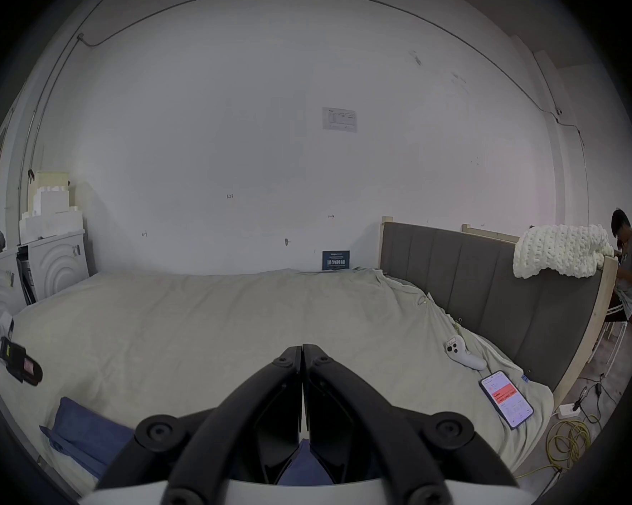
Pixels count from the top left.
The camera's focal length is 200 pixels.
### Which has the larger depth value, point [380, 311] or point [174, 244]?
point [174, 244]

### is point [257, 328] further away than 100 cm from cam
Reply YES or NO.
NO

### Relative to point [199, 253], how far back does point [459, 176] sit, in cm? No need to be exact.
19

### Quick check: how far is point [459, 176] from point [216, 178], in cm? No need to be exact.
178

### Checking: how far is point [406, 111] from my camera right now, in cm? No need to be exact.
116

